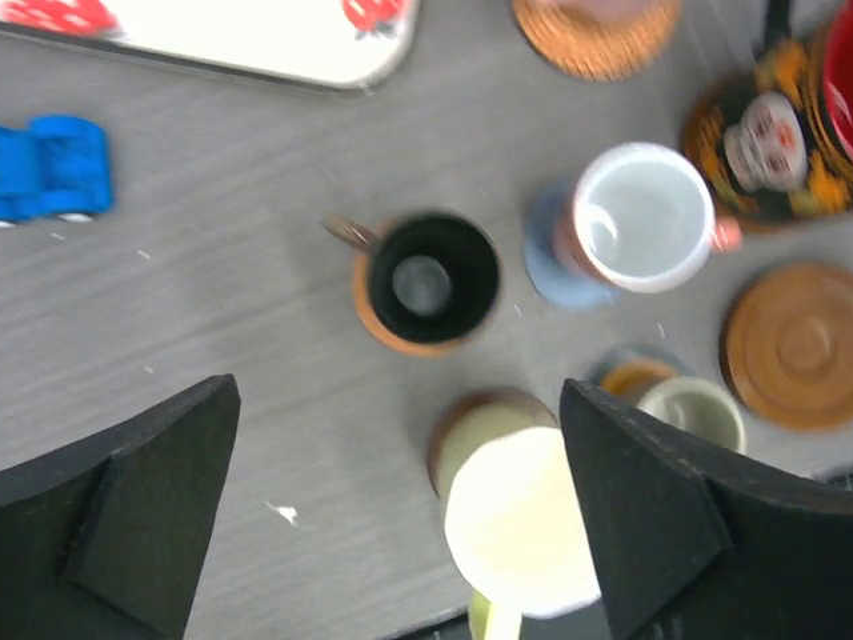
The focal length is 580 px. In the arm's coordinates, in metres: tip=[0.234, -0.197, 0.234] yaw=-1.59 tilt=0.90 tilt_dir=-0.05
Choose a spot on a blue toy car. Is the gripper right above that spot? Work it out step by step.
Blue toy car: pixel (17, 176)
Spot straight below the gripper: (389, 359)
Offset right in the picture ≈ -0.214 m
Offset up in the picture ≈ 0.107 m
Picture right, in the arm's axes = (cos(yaw), sin(yaw)) = (cos(-1.59), sin(-1.59)) = (-0.019, -1.000)
Picture up, in the arm's axes = (-sin(yaw), cos(yaw)) = (1.000, -0.019)
Move = offset right × picture right + offset up × picture up = -0.214 × (-0.019, -1.000) + 0.107 × (1.000, -0.019) = (0.111, 0.212) m
Goal = tip + move = (0.234, -0.197) + (0.111, 0.212) = (0.345, 0.015) m
Distance to move = √(0.111² + 0.212²) = 0.239 m
Lined up (within 0.02 m)? 0.239 ≥ 0.02, so no
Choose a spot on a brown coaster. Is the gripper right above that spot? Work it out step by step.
Brown coaster: pixel (809, 327)
Spot straight below the gripper: (389, 359)
Offset right in the picture ≈ 0.270 m
Offset up in the picture ≈ 0.020 m
Picture right, in the arm's axes = (cos(yaw), sin(yaw)) = (cos(-1.59), sin(-1.59)) = (-0.019, -1.000)
Picture up, in the arm's axes = (-sin(yaw), cos(yaw)) = (1.000, -0.019)
Move = offset right × picture right + offset up × picture up = 0.270 × (-0.019, -1.000) + 0.020 × (1.000, -0.019) = (0.015, -0.270) m
Goal = tip + move = (0.234, -0.197) + (0.015, -0.270) = (0.249, -0.467) m
Distance to move = √(0.015² + (-0.270)²) = 0.270 m
Lined up (within 0.02 m)? 0.270 ≥ 0.02, so no
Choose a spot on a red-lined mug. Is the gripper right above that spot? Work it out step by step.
Red-lined mug: pixel (829, 134)
Spot straight below the gripper: (389, 359)
Offset right in the picture ≈ 0.195 m
Offset up in the picture ≈ 0.105 m
Picture right, in the arm's axes = (cos(yaw), sin(yaw)) = (cos(-1.59), sin(-1.59)) = (-0.019, -1.000)
Picture up, in the arm's axes = (-sin(yaw), cos(yaw)) = (1.000, -0.019)
Move = offset right × picture right + offset up × picture up = 0.195 × (-0.019, -1.000) + 0.105 × (1.000, -0.019) = (0.101, -0.197) m
Goal = tip + move = (0.234, -0.197) + (0.101, -0.197) = (0.335, -0.394) m
Distance to move = √(0.101² + (-0.197)²) = 0.221 m
Lined up (within 0.02 m)? 0.221 ≥ 0.02, so no
